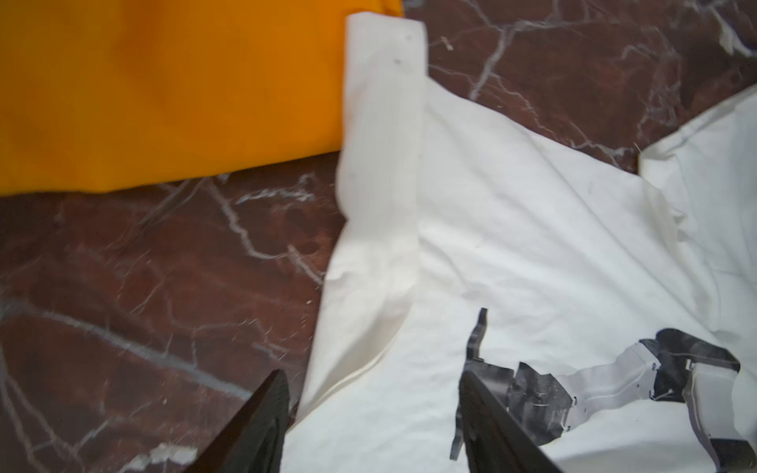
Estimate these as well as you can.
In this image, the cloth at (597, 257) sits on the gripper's right.
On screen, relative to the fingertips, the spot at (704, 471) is lower.
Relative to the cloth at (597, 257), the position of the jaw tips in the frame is lower.
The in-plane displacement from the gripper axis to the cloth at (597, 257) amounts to 193 millimetres to the right and 31 millimetres down.
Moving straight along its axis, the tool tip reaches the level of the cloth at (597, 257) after 133 millimetres.
